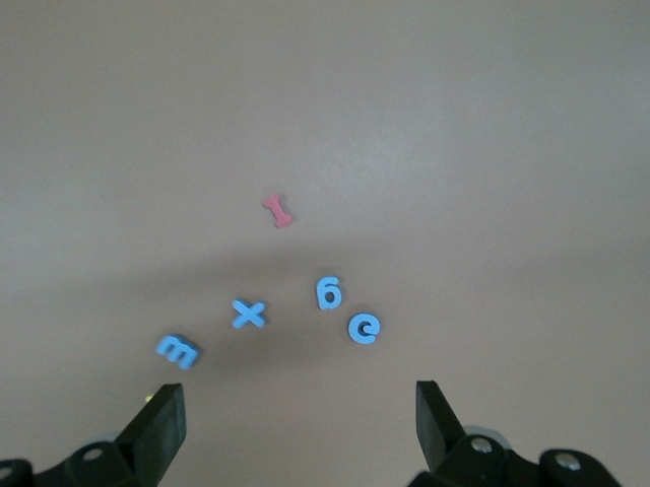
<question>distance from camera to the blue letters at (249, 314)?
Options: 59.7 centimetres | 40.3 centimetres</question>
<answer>40.3 centimetres</answer>
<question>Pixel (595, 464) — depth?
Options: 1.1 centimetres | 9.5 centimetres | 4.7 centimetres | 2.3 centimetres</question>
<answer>9.5 centimetres</answer>
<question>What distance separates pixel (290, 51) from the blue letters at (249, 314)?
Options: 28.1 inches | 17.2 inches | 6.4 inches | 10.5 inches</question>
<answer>10.5 inches</answer>
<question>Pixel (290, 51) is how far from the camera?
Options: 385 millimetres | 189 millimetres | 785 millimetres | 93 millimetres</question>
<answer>385 millimetres</answer>
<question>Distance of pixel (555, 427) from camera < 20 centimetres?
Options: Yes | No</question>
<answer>No</answer>
